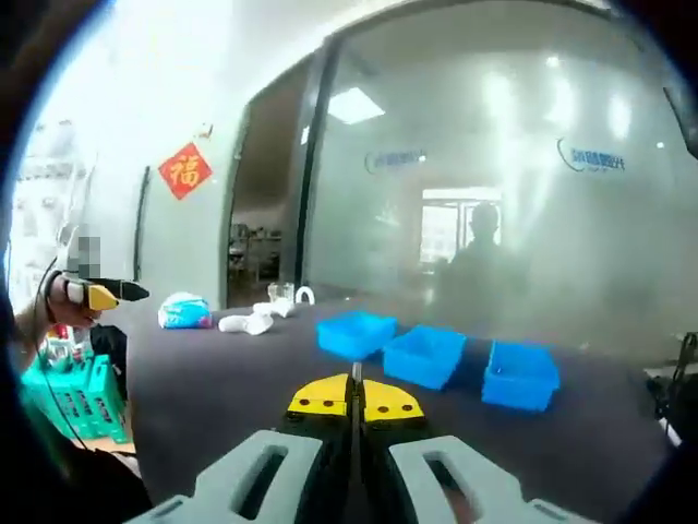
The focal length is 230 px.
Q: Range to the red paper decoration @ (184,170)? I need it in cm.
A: around 120 centimetres
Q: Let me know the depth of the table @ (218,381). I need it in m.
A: around 0.27 metres
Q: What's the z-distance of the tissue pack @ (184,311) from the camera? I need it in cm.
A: around 43 centimetres
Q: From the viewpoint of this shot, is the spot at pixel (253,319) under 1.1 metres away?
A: yep
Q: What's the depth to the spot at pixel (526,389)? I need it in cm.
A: around 23 centimetres
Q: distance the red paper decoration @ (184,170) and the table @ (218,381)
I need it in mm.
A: around 1660 millimetres
